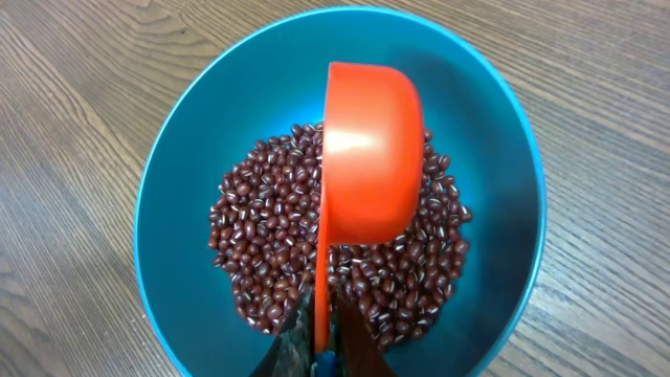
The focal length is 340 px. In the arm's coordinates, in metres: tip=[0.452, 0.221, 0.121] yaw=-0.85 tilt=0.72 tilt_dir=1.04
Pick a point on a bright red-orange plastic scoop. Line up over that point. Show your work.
Bright red-orange plastic scoop: at (373, 122)
Going straight down, the gripper lands at: (372, 296)
Offset right in the picture ≈ 0.015 m
Offset up in the picture ≈ 0.051 m
Picture right, in the arm's axes = (cos(yaw), sin(yaw)) = (cos(-0.85), sin(-0.85)) = (0.660, -0.751)
Picture up, in the arm's axes = (-sin(yaw), cos(yaw)) = (0.751, 0.660)
Move = offset right × picture right + offset up × picture up = 0.015 × (0.660, -0.751) + 0.051 × (0.751, 0.660) = (0.048, 0.022) m
New position = tip + move = (0.452, 0.221) + (0.048, 0.022) = (0.500, 0.243) m
Length of the move = √(0.048² + 0.022²) = 0.053 m
Lined up before the move (within 0.02 m)? 0.053 ≥ 0.02, so no
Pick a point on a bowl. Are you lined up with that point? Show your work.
Bowl: at (257, 93)
Going straight down, the gripper lands at: (372, 296)
Offset right in the picture ≈ -0.058 m
Offset up in the picture ≈ 0.105 m
Picture right, in the arm's axes = (cos(yaw), sin(yaw)) = (cos(-0.85), sin(-0.85)) = (0.660, -0.751)
Picture up, in the arm's axes = (-sin(yaw), cos(yaw)) = (0.751, 0.660)
Move = offset right × picture right + offset up × picture up = -0.058 × (0.660, -0.751) + 0.105 × (0.751, 0.660) = (0.041, 0.113) m
New position = tip + move = (0.452, 0.221) + (0.041, 0.113) = (0.493, 0.334) m
Length of the move = √(0.041² + 0.113²) = 0.120 m
Lined up (within 0.02 m)? 0.120 ≥ 0.02, so no
